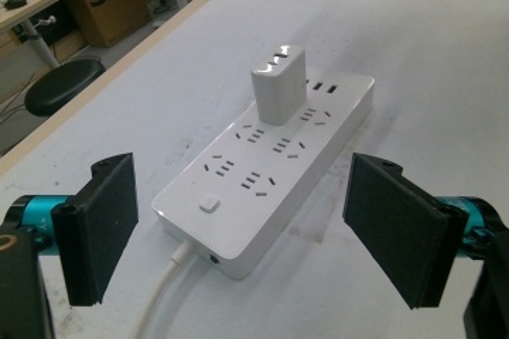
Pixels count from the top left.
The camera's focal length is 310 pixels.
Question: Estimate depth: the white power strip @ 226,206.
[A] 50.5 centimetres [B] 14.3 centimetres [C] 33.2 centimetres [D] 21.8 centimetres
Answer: D

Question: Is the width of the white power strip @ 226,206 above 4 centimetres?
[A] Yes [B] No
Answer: A

